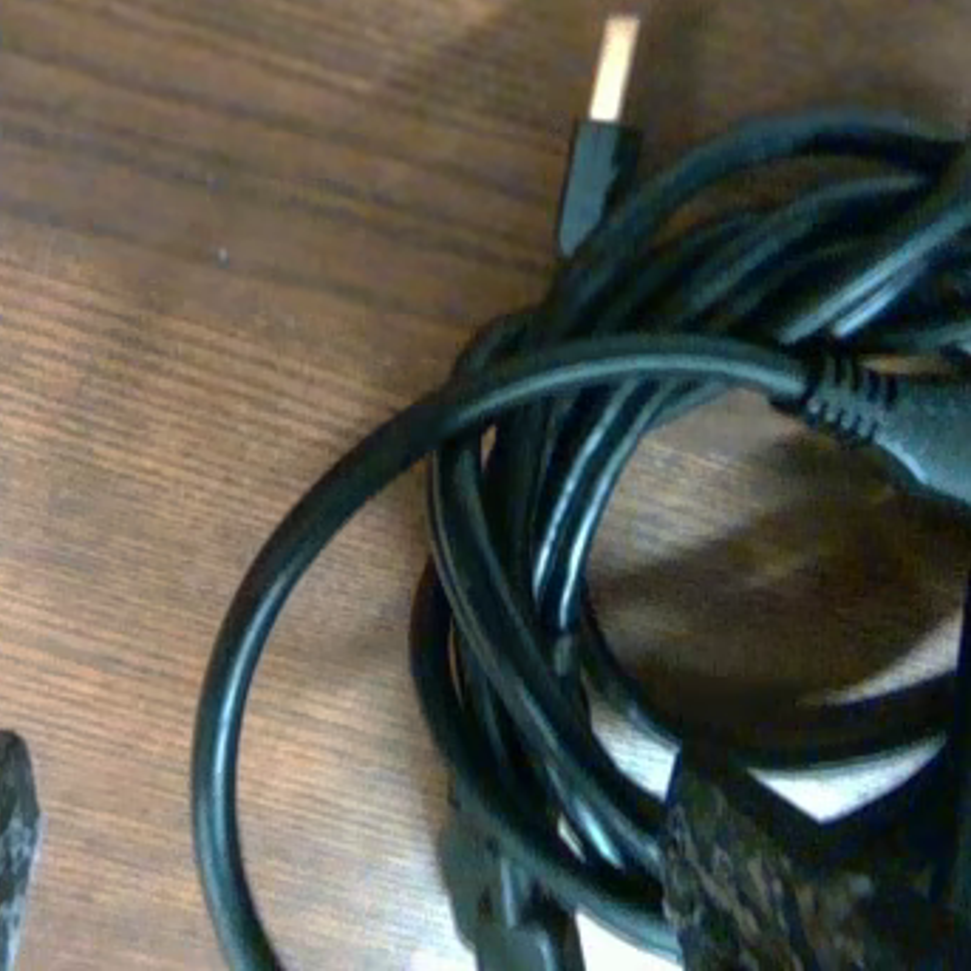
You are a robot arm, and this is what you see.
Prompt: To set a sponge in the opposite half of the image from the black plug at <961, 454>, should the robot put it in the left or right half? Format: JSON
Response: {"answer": "left"}

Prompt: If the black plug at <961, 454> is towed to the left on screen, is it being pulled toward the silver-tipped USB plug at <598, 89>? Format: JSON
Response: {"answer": "yes"}

